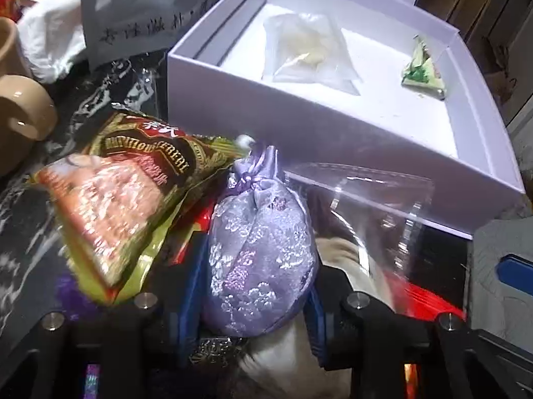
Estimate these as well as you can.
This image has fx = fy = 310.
Measure the width of the lilac brocade pouch from the image. Give it in cm. Tell me briefly. The width of the lilac brocade pouch is 3.4 cm.
Find the distance between the lilac gift box and the camera. Give it in cm. Use a full sentence. The range from the camera to the lilac gift box is 23.0 cm.
Find the real distance, not the image one, between the lilac gift box @ (454, 143) and the lilac brocade pouch @ (265, 260). Give it in cm. Use a full sentence. Taking depth into account, the lilac gift box @ (454, 143) and the lilac brocade pouch @ (265, 260) are 22.9 cm apart.
